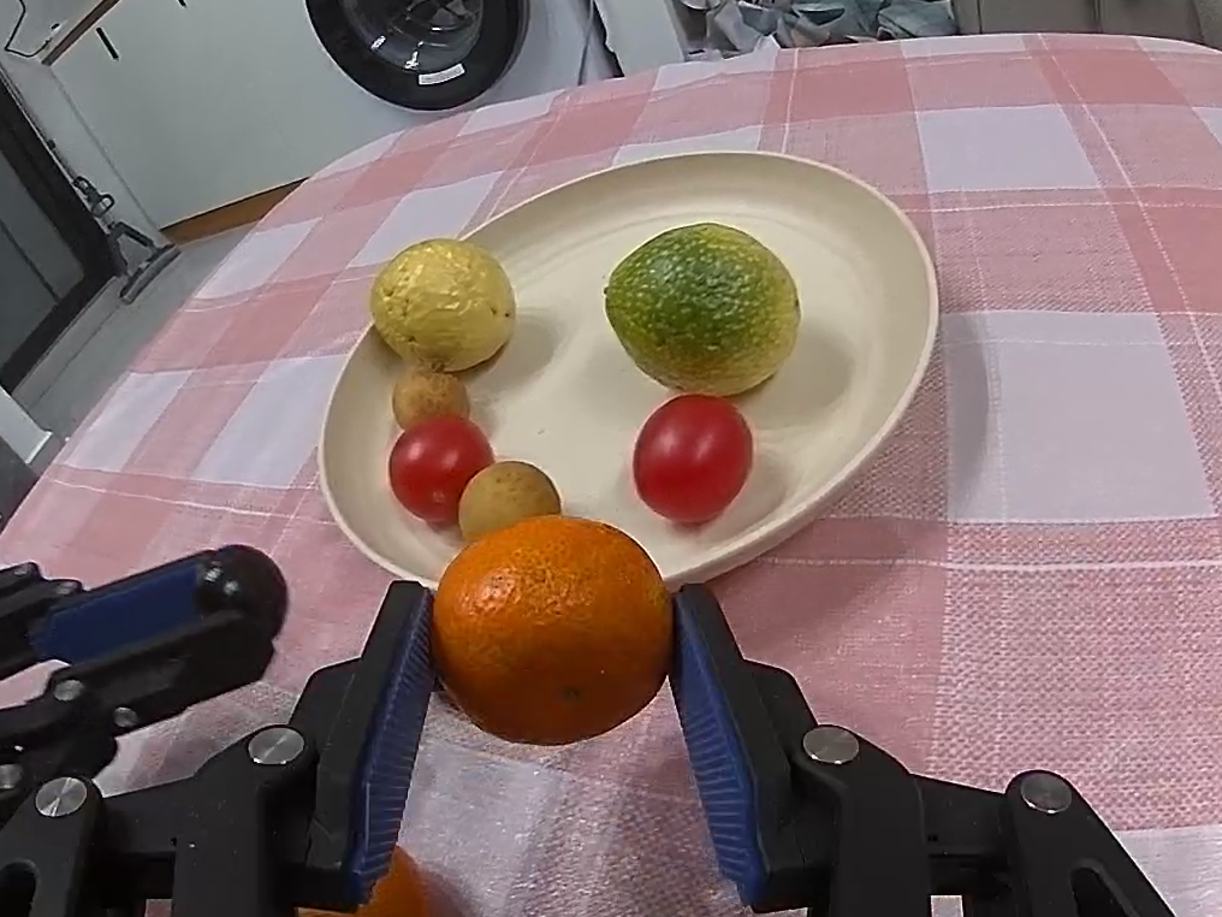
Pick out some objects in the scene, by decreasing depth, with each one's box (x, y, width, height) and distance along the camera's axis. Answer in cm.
- green yellow fruit: [370, 238, 145, 134]; 23.7 cm
- cream oval plate: [320, 152, 618, 433]; 23.7 cm
- green yellow fruit: [391, 368, 79, 62]; 22.9 cm
- red cherry tomato: [388, 414, 105, 112]; 20.2 cm
- green yellow fruit: [458, 461, 104, 81]; 18.1 cm
- green yellow fruit: [605, 223, 196, 174]; 17.9 cm
- red cherry tomato: [633, 395, 121, 130]; 16.9 cm

